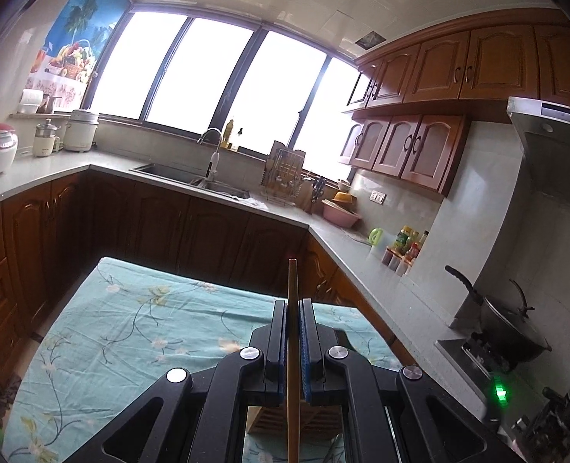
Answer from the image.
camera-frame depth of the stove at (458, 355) about 50.5 cm
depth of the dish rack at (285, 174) about 168.7 cm
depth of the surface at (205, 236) about 132.9 cm
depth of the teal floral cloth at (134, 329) about 33.8 cm
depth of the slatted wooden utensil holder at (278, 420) about 23.9 cm
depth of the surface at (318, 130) about 199.3 cm
